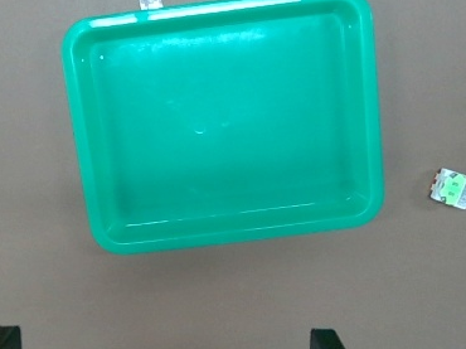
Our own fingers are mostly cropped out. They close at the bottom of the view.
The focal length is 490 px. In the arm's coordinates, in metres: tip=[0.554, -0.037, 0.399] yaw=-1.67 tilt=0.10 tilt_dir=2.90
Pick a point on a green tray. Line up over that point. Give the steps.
Green tray: at (226, 116)
Spot straight below the gripper: (193, 142)
Gap right in the picture ≈ 0.037 m
Gap up in the picture ≈ 0.029 m
Picture right, in the arm's axes = (cos(yaw), sin(yaw)) = (cos(-1.67), sin(-1.67)) = (-0.099, -0.995)
Picture up, in the arm's axes = (-sin(yaw), cos(yaw)) = (0.995, -0.099)
Move = gap right × picture right + gap up × picture up = 0.037 × (-0.099, -0.995) + 0.029 × (0.995, -0.099) = (0.025, -0.040) m
Target = tip + move = (0.554, -0.037) + (0.025, -0.040) = (0.579, -0.077) m
Length of the move = √(0.025² + (-0.040)²) = 0.047 m
Already lined up (within 0.02 m)? 0.047 ≥ 0.02, so no
